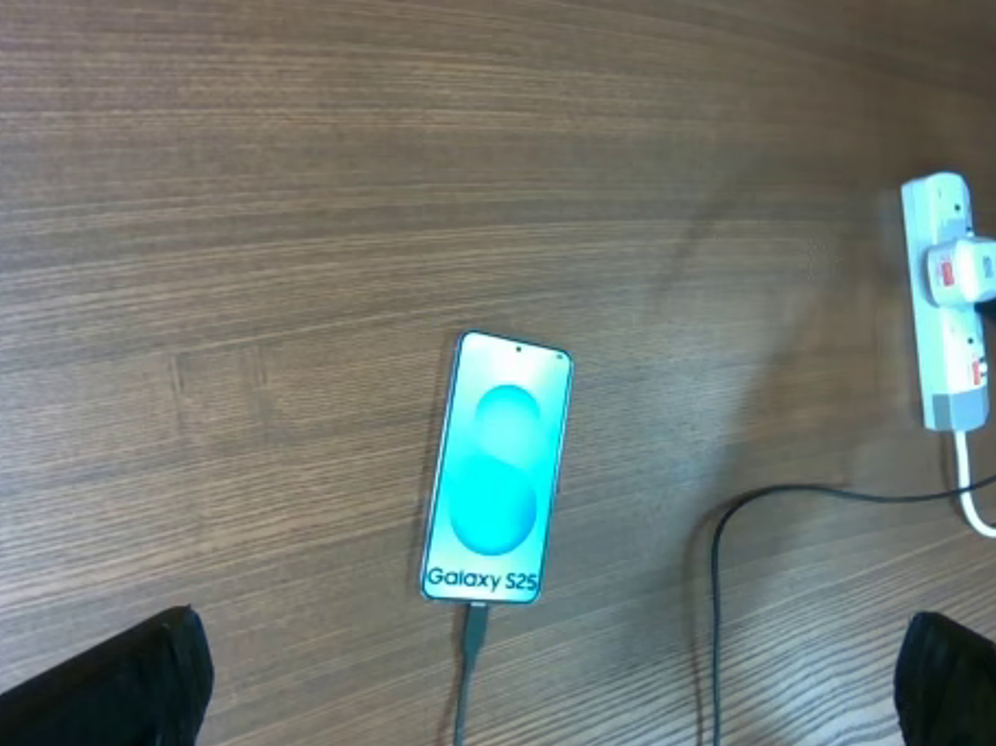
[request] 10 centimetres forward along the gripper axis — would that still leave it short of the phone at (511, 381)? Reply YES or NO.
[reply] YES.
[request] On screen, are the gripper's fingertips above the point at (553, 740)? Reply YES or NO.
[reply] YES.
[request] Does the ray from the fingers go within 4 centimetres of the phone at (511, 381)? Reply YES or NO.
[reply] NO.
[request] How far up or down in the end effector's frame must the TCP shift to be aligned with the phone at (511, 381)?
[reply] 9.4 centimetres down.
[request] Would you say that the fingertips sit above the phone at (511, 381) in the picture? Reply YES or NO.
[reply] NO.
